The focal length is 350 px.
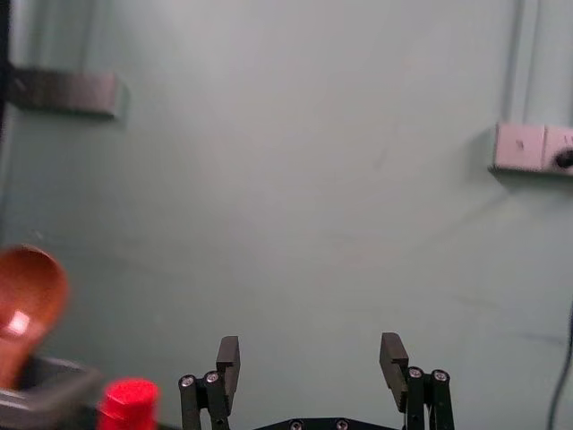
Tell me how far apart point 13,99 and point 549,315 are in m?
1.232

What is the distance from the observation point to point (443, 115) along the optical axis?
28.76 inches

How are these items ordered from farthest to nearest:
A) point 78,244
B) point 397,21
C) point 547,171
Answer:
point 78,244, point 397,21, point 547,171

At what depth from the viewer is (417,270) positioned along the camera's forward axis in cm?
72.1

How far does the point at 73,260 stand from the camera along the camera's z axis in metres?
0.802

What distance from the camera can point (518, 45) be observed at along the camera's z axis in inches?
28.20

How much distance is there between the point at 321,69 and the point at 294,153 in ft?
0.630

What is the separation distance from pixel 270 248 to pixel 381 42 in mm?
500

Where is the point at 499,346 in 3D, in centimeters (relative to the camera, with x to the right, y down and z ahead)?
(42.6, 26.0, 69.7)

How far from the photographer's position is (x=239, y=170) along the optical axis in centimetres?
77.0

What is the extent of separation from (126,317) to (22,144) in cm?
48.2

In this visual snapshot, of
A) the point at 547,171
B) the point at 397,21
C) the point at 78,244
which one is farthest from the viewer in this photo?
the point at 78,244

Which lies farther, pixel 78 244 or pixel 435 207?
pixel 78 244

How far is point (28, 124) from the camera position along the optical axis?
0.830 metres

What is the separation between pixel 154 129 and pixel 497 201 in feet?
2.462

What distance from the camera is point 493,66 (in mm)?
723

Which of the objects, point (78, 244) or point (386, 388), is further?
point (78, 244)

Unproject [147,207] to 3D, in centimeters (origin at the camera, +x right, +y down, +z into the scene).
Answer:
(-31.1, -1.9, 78.9)

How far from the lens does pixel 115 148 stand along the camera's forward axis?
803mm

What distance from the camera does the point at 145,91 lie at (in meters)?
0.799

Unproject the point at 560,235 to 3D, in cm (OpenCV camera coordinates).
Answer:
(54.6, 3.8, 69.6)

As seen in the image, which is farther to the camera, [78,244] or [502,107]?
[78,244]

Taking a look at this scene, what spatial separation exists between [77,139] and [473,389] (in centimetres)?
101.4
